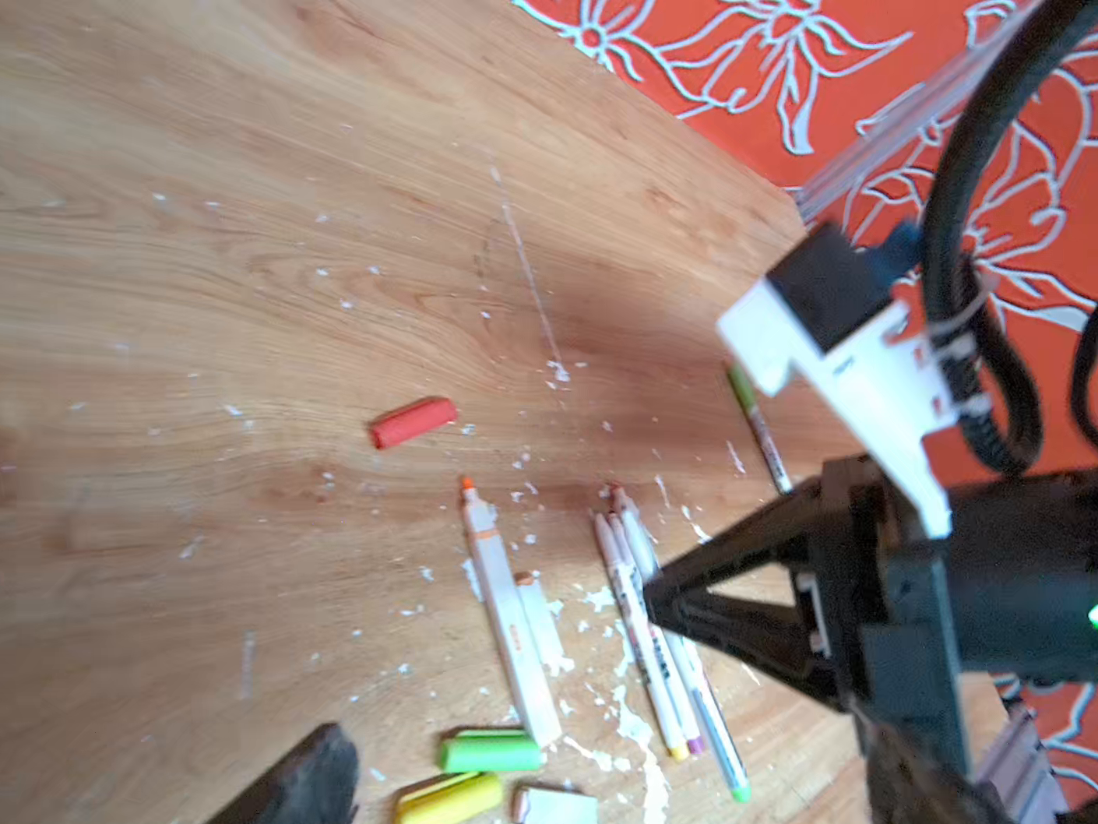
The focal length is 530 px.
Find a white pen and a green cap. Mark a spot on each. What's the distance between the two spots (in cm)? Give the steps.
White pen: pixel (617, 569), depth ≈ 29.7 cm
Green cap: pixel (477, 751), depth ≈ 21.3 cm
Gap across the image ≈ 7.8 cm
Depth gap = 29.7 − 21.3 = 8.4 cm
Distance = √(gap across the image² + depth gap²) = √(7.8² + 8.4²) = 11.5 cm
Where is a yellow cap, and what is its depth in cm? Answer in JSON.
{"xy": [452, 800], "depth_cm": 20.1}
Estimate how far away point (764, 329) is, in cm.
16.3
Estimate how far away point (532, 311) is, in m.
0.343
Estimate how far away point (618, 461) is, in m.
0.342
